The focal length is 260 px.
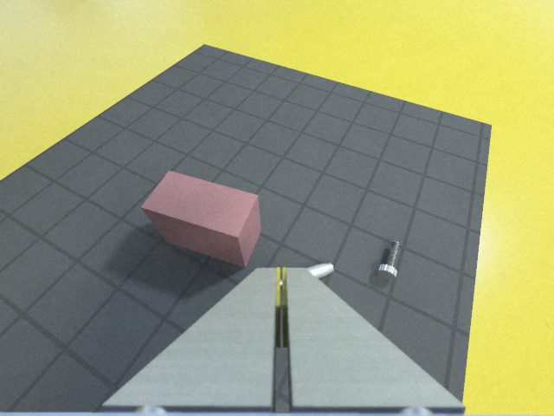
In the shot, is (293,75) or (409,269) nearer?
(409,269)

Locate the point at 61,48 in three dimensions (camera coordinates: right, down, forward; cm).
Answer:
(-30.0, -22.3, 36.3)

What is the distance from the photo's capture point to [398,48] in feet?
1.205

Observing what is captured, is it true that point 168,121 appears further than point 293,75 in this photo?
No

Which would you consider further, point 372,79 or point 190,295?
point 372,79

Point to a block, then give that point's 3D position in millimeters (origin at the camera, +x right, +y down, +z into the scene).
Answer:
(205, 217), at (-42, 5, 153)

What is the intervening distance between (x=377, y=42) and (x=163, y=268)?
1.354 ft

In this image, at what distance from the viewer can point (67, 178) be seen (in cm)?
22.8

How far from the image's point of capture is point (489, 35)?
1.286 ft

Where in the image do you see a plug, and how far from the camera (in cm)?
(319, 270), 17.3 cm

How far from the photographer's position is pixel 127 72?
328 millimetres

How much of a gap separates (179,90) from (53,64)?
186 millimetres

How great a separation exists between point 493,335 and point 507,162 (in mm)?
168

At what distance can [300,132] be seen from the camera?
0.265 metres

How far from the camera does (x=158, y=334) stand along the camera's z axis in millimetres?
158

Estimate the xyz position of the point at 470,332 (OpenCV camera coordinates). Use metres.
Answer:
(0.119, 0.077, 0.160)

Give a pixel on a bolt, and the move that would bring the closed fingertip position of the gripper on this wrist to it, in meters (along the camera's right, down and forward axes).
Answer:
(388,268), offset (0.071, 0.012, 0.078)

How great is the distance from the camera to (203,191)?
16.4 cm

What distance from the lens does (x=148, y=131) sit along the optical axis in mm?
264

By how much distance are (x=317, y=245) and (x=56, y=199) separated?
0.708 ft
